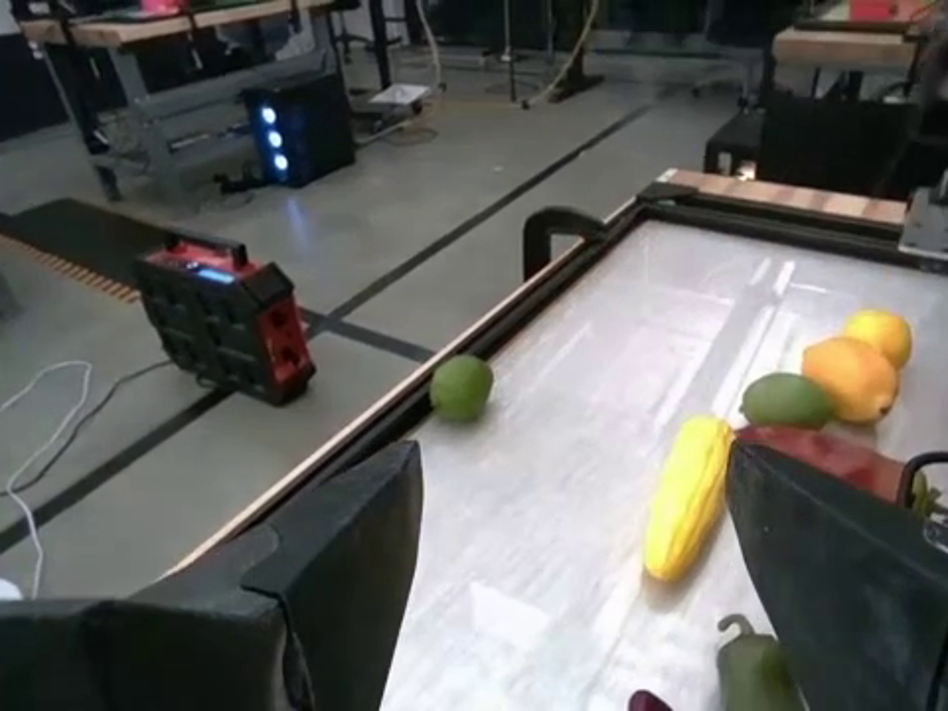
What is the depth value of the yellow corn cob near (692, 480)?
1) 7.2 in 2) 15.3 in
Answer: 2)
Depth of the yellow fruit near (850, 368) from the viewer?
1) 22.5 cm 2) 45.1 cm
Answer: 2)
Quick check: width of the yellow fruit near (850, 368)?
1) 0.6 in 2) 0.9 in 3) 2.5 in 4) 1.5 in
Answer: 3)
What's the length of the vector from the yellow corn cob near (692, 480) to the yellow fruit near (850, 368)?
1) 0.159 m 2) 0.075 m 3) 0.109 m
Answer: 1)
